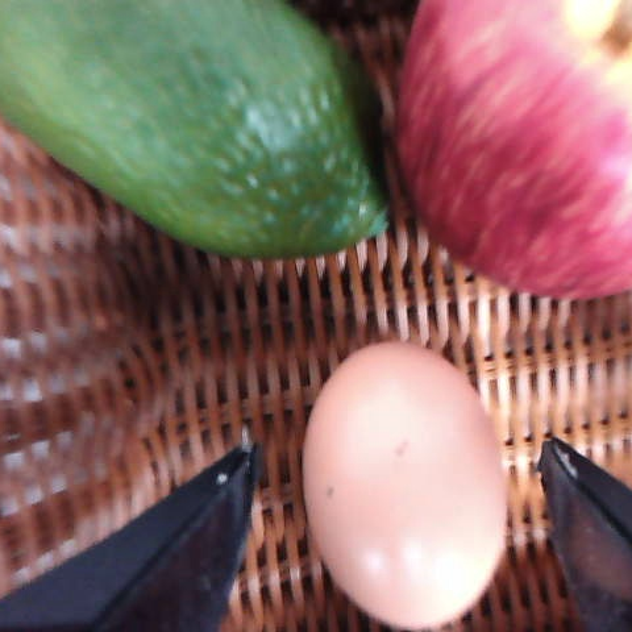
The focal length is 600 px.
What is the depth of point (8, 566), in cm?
10.9
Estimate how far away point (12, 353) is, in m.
0.115
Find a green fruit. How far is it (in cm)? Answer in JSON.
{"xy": [179, 120], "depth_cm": 9.8}
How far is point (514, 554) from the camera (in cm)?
15.9
